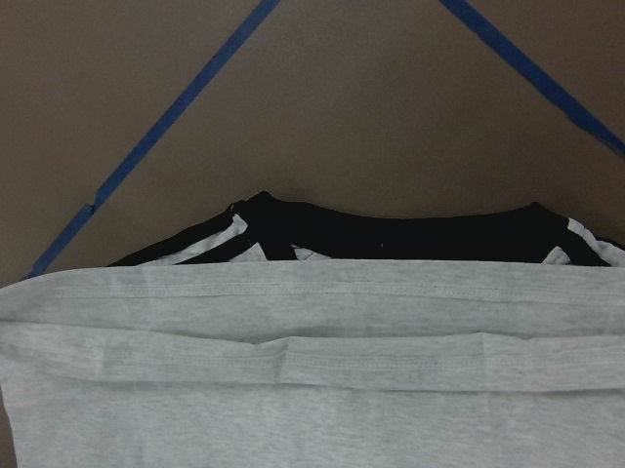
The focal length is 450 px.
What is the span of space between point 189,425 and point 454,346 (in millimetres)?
181

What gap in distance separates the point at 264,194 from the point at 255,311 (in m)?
0.08

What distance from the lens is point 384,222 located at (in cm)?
27.6

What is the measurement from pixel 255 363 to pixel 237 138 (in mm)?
147

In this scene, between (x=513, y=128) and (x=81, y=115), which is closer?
(x=513, y=128)

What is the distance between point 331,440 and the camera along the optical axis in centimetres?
28.1

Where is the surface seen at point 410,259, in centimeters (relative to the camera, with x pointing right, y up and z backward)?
(5.8, -1.6, -26.9)

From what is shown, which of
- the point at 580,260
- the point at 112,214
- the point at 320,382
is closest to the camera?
the point at 580,260

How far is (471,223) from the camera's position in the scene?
0.26m

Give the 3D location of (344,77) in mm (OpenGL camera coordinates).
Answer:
(19, 98, -284)

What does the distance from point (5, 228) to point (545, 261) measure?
37.8cm

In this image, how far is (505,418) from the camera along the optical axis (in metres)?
0.26

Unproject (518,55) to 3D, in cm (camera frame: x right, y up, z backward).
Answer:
(11.8, 10.3, -26.1)

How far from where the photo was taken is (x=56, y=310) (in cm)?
32.4

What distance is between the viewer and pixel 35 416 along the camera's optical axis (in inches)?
13.20

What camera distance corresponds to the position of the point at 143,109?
313mm

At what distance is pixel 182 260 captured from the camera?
30.7 centimetres

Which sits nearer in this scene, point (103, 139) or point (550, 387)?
point (550, 387)

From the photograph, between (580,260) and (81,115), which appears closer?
(580,260)

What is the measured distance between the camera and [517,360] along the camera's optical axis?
10.03 inches

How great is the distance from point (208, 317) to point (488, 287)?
177mm

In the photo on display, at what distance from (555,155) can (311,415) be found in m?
0.21

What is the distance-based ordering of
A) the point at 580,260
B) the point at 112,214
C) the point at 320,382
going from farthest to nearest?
the point at 112,214
the point at 320,382
the point at 580,260
